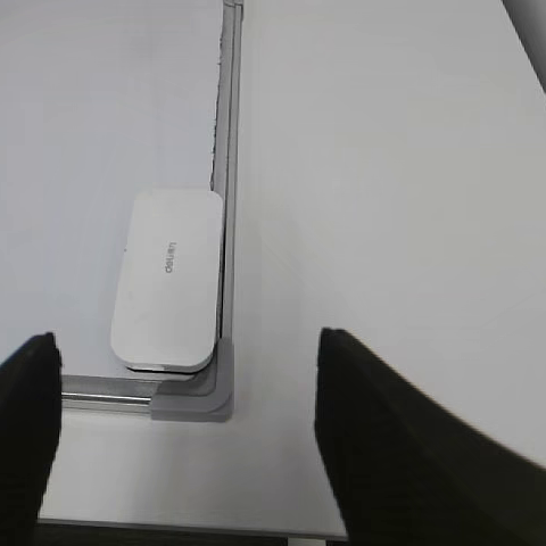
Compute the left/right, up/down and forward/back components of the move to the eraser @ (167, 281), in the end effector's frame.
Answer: left 0.3 in, then down 3.5 in, then forward 8.3 in
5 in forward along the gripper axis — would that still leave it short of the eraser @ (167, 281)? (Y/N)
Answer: Y
